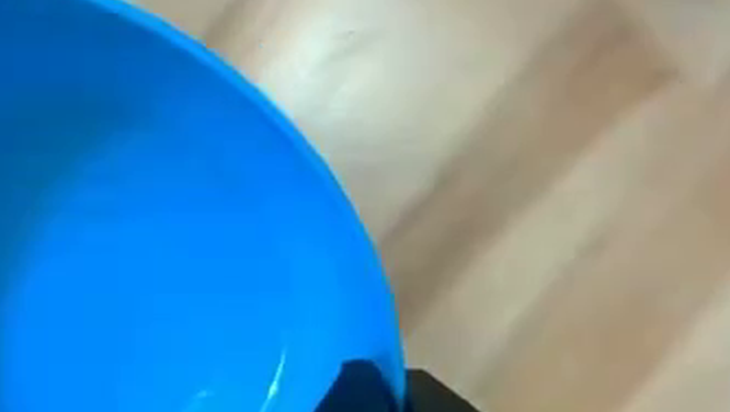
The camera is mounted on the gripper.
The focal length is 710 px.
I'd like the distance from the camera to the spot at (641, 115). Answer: Roughly 17.4 cm.
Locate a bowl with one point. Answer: (143, 312)
